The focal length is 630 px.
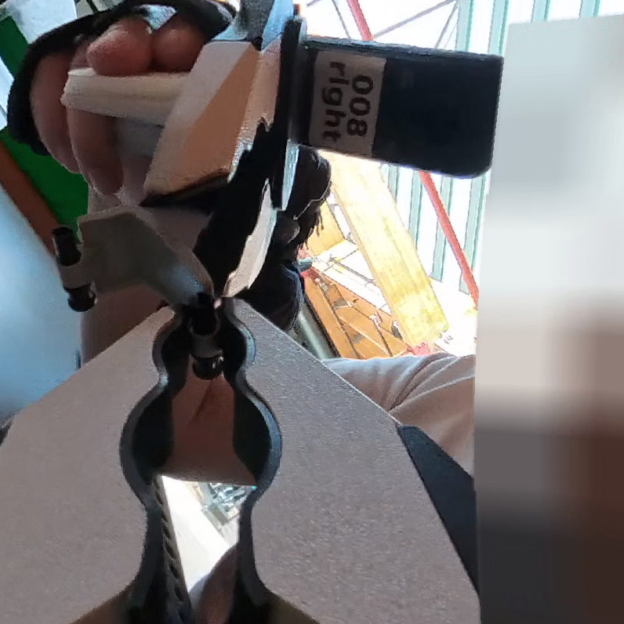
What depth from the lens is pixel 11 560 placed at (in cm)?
6.7

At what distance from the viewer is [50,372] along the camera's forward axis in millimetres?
476

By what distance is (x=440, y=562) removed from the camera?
0.076 m

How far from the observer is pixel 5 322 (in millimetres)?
445
